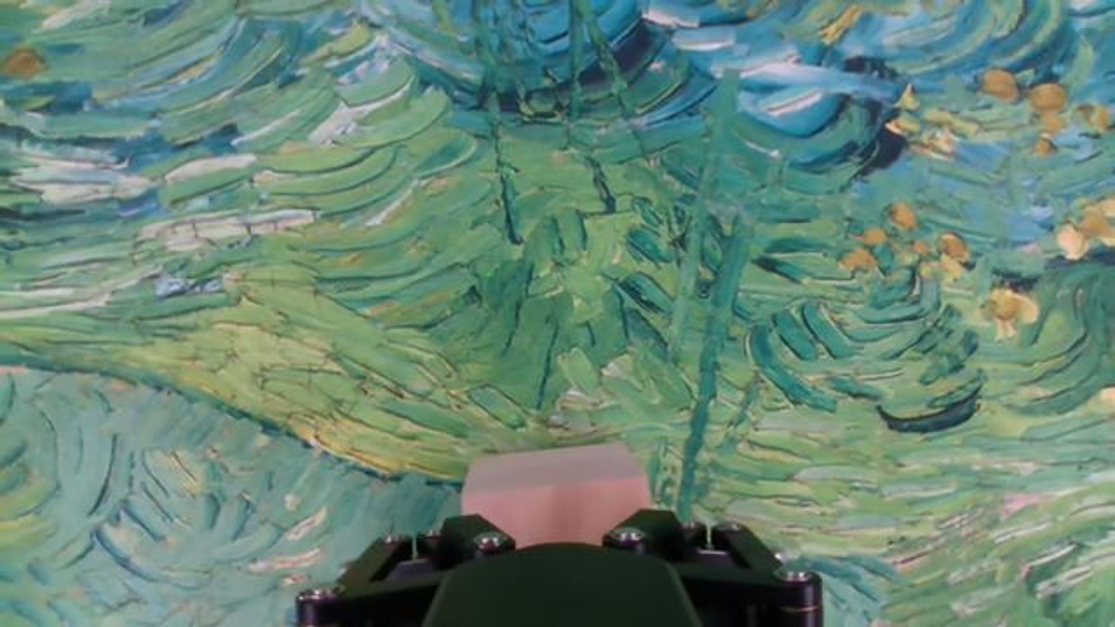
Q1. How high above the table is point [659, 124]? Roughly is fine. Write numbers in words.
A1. Zero centimetres.

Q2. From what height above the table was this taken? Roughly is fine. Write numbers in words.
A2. Thirty-one centimetres.

